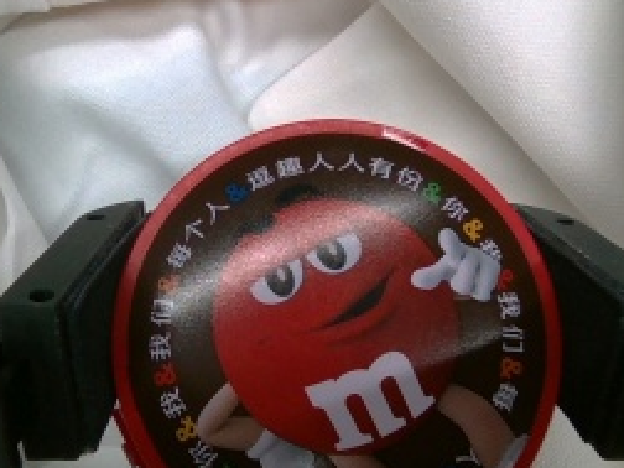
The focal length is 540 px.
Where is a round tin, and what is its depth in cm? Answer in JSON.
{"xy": [335, 338], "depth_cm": 8.0}
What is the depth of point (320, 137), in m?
0.08
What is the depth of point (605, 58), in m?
0.12
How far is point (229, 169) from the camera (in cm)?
8.4
